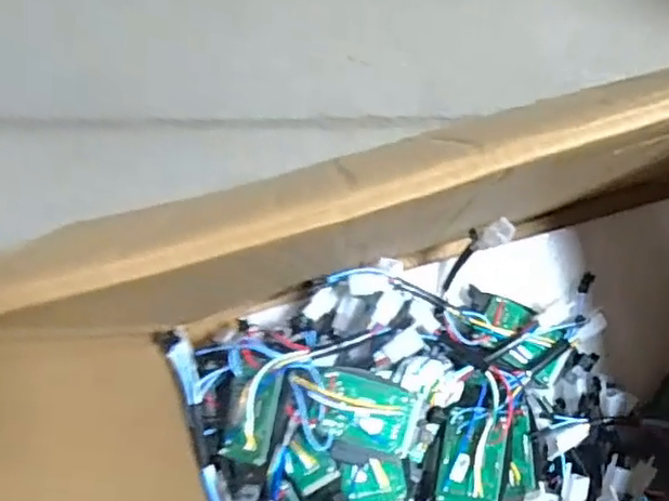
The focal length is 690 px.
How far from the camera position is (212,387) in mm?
562

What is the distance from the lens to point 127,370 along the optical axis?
507 millimetres

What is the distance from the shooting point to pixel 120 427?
467 millimetres

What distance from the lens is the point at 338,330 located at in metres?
0.57

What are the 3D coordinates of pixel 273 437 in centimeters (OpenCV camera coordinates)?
(-4.2, 14.1, 51.0)

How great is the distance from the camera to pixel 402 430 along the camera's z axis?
0.53m

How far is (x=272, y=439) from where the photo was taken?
19.99 inches

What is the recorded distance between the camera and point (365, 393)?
21.01 inches

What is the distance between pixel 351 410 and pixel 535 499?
15.8cm

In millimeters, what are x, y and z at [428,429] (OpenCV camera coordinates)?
(80, 151, 554)

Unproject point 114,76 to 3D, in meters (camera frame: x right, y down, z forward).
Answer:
(-0.248, -0.197, 0.910)

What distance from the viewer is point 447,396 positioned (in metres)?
0.56

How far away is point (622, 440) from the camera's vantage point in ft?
1.76
